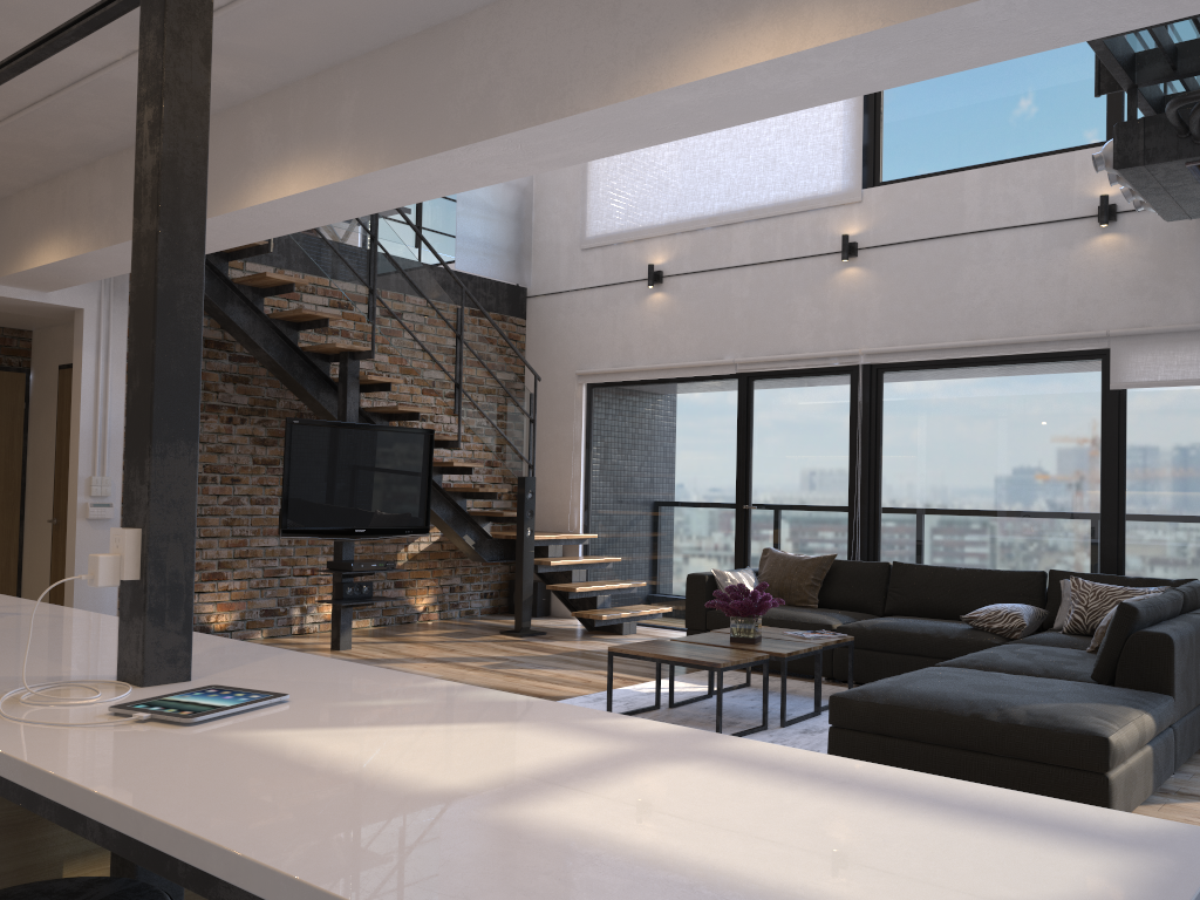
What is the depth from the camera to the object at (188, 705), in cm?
177.3
